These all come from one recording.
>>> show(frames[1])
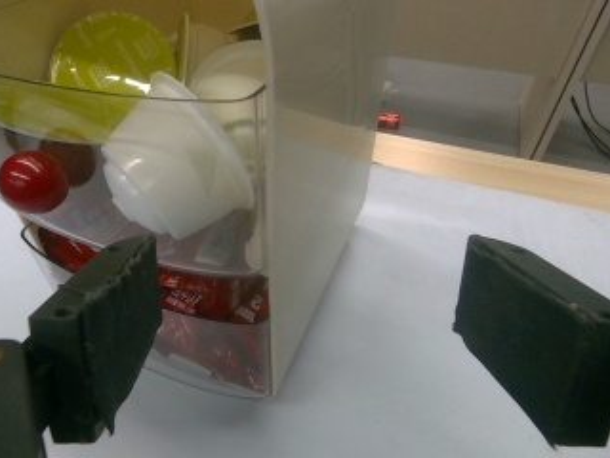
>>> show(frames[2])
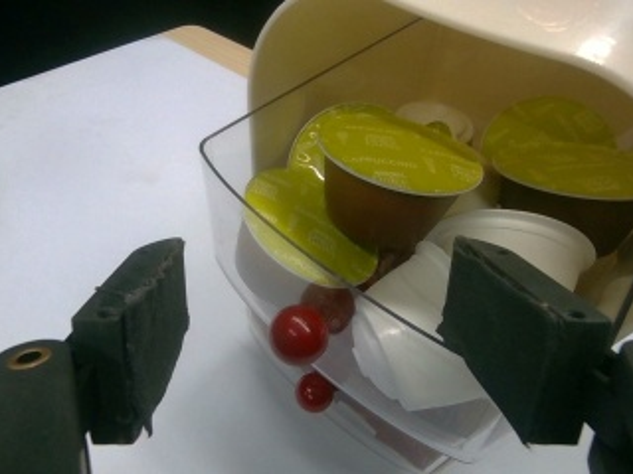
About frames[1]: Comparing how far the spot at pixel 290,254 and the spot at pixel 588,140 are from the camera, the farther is the spot at pixel 588,140.
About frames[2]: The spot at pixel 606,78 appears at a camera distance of 8.5cm.
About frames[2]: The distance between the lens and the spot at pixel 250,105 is 14.9cm.
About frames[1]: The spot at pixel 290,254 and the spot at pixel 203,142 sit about 5.2cm from each other.
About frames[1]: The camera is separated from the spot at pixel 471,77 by 226.3cm.
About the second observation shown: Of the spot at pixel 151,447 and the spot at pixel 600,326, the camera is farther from the spot at pixel 151,447.
